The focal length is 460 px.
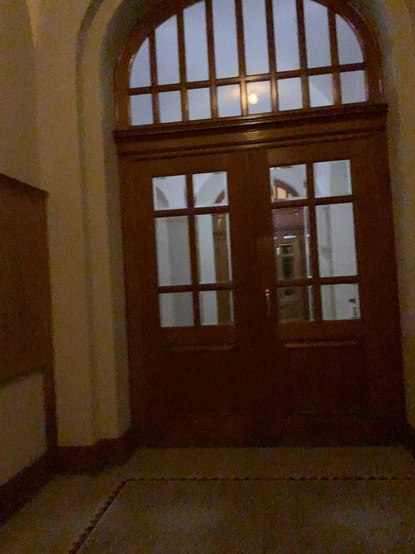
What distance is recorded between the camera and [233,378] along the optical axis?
4.05 metres

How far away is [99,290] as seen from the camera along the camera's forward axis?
152 inches

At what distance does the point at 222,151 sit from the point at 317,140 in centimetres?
83

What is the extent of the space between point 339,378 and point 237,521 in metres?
1.64

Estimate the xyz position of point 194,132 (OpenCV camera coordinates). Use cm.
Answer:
(-11, -124, 411)

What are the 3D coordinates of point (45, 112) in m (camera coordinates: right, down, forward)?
(-1.32, -1.30, 3.77)

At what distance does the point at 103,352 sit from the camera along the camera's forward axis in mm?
3799

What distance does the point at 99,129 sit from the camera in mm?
4004

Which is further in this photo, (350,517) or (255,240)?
(255,240)

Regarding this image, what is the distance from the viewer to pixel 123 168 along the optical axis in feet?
13.7

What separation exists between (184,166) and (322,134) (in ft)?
4.08

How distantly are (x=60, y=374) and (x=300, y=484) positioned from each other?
1975 mm

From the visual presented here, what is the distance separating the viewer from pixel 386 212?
12.7ft

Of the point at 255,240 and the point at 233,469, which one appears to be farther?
the point at 255,240

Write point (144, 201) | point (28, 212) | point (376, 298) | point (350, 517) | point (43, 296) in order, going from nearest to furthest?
point (350, 517) → point (28, 212) → point (43, 296) → point (376, 298) → point (144, 201)

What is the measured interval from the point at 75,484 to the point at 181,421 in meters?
1.04

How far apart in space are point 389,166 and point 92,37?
2.70 meters

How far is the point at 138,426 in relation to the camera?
4.12 metres

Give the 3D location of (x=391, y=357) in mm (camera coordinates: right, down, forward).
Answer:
(1558, 726, 3879)

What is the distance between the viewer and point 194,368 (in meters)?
4.10

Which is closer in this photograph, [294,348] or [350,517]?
[350,517]

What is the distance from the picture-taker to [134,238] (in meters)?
4.17

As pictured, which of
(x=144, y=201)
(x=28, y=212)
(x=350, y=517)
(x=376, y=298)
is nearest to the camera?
(x=350, y=517)
